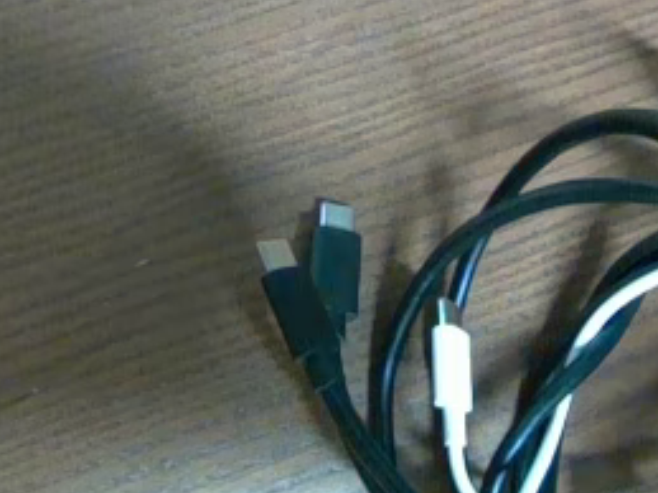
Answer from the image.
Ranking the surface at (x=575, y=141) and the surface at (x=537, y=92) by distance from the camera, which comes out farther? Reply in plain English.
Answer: The more distant is the surface at (x=537, y=92).
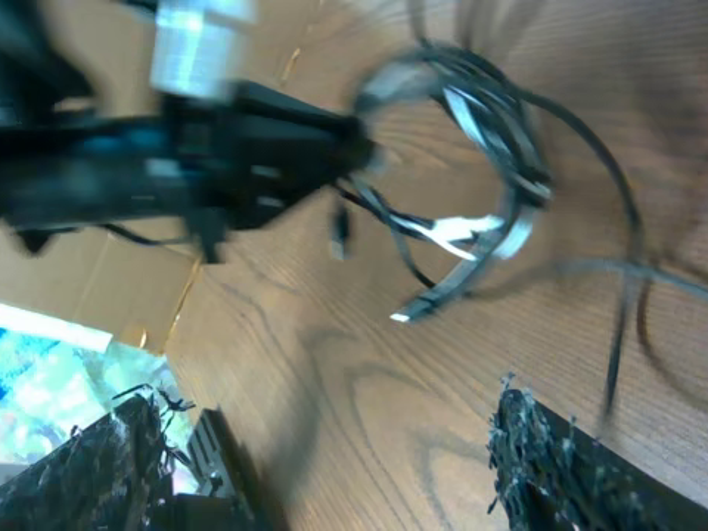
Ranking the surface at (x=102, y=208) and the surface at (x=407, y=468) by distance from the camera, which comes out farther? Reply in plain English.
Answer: The more distant is the surface at (x=407, y=468).
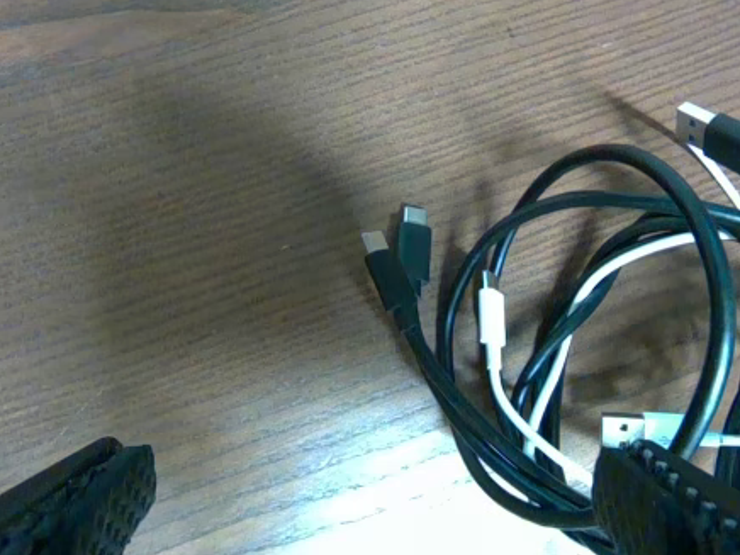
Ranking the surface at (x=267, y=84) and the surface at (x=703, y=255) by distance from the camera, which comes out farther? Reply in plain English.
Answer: The more distant is the surface at (x=267, y=84).
